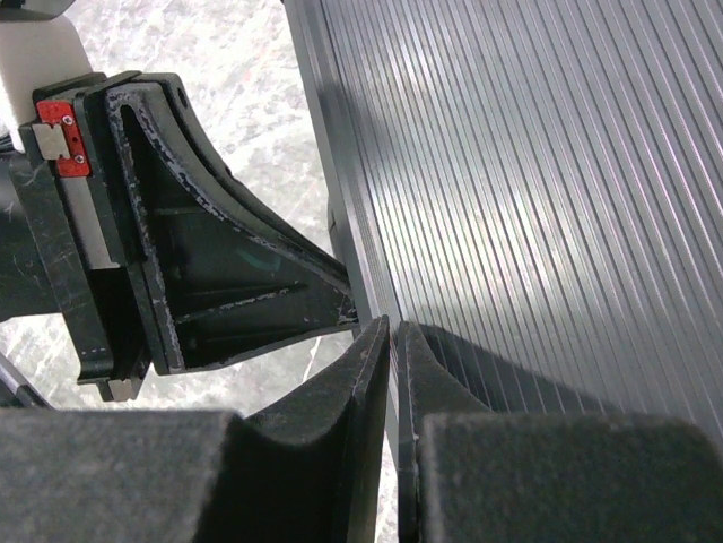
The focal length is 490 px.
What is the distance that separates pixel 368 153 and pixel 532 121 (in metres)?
0.055

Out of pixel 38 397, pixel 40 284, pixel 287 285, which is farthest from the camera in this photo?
pixel 38 397

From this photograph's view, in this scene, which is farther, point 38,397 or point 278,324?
point 38,397

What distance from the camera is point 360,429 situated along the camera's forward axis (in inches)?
3.15

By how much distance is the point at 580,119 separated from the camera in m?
0.127

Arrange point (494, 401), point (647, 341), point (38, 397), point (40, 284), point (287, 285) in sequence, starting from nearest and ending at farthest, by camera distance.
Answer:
point (647, 341) < point (494, 401) < point (40, 284) < point (287, 285) < point (38, 397)

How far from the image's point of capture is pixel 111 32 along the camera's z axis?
0.444 meters

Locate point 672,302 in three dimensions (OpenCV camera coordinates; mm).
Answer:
(78, 8, 115)

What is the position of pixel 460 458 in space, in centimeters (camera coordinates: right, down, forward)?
(0.6, 1.2, 3.1)

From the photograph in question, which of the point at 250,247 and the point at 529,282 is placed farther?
the point at 250,247

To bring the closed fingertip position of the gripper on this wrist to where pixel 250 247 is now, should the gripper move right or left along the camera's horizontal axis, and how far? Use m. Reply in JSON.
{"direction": "left", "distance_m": 0.049}

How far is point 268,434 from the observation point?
43 mm

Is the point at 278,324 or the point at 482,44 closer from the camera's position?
the point at 482,44

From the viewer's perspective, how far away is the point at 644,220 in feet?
0.389

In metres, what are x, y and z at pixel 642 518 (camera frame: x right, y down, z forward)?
(0.017, 0.015, 0.027)

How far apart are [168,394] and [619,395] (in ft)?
1.064

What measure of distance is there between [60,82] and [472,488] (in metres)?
0.169

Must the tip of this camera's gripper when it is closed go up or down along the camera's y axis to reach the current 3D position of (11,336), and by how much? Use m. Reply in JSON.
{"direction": "down", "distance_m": 0.043}

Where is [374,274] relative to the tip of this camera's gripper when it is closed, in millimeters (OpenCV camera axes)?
(-5, -17, 10)

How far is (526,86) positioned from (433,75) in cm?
3.1

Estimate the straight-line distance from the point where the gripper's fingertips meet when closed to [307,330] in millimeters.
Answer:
60

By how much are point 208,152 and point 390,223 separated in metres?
0.073

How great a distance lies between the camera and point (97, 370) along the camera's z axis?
16.5 cm

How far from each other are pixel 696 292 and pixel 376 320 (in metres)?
0.083

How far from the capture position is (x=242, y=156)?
34.3cm

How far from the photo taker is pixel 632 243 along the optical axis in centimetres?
12.0

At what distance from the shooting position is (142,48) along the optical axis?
416 mm
